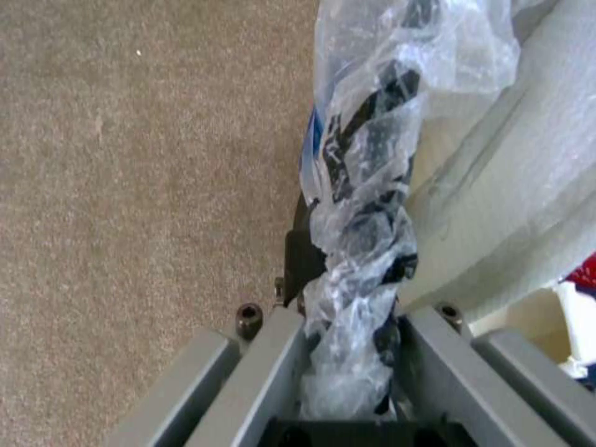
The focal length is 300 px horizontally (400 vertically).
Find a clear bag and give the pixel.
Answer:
[366, 155]

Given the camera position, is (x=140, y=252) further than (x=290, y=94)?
No

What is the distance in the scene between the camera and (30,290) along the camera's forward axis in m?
0.26

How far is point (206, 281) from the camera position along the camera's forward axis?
0.28 meters

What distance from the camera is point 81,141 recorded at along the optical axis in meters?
0.28

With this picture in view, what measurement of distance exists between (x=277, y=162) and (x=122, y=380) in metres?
0.20

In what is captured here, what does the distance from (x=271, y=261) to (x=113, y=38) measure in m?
0.23

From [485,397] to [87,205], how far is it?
0.31 meters

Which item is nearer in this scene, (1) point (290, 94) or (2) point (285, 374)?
(2) point (285, 374)

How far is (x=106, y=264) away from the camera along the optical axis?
0.27 meters

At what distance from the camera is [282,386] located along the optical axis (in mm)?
83

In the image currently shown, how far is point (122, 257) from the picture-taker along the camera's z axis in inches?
10.71

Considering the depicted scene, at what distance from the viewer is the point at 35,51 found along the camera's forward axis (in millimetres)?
282

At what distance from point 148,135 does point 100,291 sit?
0.12 meters

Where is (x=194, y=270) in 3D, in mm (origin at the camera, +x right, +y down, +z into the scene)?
(-95, 31, 280)

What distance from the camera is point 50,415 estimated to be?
9.91 inches

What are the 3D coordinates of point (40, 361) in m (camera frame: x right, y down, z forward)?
(-0.219, 0.087, 0.255)
